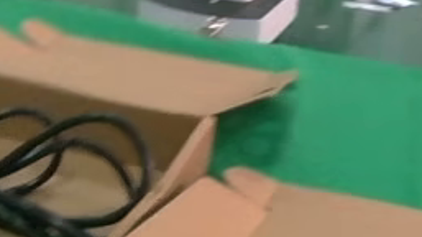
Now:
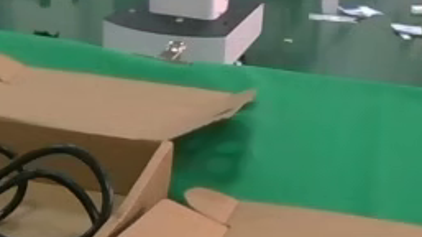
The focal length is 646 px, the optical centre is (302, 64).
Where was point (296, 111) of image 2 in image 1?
[338, 94]
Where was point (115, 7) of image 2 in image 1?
out of view
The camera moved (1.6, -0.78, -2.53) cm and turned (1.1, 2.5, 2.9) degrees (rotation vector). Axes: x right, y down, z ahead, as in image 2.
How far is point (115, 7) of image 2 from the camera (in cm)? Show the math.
Same point in image 1: out of view, so can't triangulate
Depth by eye ≈ 374.6 cm
